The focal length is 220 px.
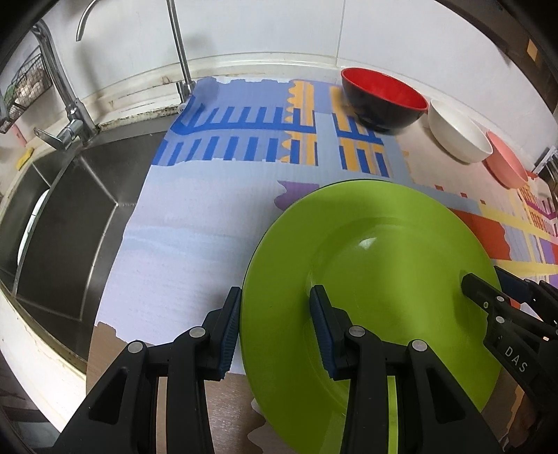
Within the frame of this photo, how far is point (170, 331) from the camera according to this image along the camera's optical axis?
0.129 meters

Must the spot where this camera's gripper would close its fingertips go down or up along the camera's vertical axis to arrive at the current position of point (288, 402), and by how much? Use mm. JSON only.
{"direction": "down", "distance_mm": 41}

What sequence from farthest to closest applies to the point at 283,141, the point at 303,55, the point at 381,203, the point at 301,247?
the point at 303,55, the point at 283,141, the point at 381,203, the point at 301,247

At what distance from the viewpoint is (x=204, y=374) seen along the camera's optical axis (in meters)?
0.064

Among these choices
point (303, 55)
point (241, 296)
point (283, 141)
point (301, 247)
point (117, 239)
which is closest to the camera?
point (241, 296)

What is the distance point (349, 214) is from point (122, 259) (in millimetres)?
196

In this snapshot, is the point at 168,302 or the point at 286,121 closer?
the point at 168,302

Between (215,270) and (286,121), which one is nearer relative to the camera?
(215,270)

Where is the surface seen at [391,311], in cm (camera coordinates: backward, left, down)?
(-12.4, -7.8, 5.0)

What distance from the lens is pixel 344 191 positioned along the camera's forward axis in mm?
148

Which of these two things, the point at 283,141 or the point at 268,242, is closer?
the point at 268,242

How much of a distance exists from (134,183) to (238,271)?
0.599ft

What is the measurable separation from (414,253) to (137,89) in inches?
19.74

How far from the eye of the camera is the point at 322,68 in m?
0.259

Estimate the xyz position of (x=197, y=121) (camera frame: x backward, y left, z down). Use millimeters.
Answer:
(-242, 105, -155)

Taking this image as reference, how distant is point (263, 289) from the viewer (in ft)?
0.360

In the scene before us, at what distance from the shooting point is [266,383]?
81 mm

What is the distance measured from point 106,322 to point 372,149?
321mm

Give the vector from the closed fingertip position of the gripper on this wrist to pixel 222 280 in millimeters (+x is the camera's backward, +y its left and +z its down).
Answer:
(-18, 38, -4)

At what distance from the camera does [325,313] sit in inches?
3.50

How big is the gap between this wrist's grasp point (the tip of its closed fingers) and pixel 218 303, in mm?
43

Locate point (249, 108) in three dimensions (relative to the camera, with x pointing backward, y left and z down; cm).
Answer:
(-25.3, 3.7, -17.5)

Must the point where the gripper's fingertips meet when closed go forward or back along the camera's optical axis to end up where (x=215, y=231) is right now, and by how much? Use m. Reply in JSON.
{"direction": "forward", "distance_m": 0.036}

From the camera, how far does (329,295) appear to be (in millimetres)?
127

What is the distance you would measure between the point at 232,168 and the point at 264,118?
0.313 ft

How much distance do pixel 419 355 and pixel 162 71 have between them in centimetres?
47.7

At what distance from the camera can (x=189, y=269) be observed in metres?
0.152
